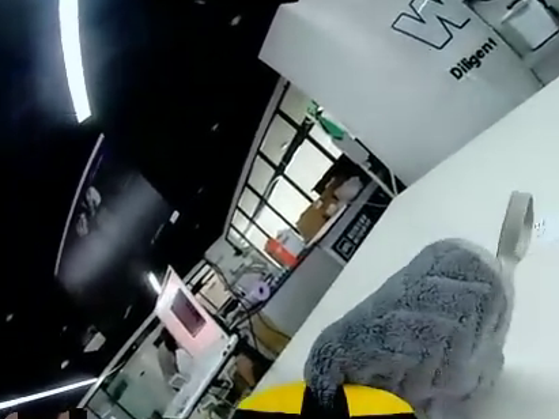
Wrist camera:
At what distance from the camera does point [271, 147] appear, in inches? 180.1 in
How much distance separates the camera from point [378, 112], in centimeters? 238.0 cm
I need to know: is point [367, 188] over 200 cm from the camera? yes
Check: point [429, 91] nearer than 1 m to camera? no
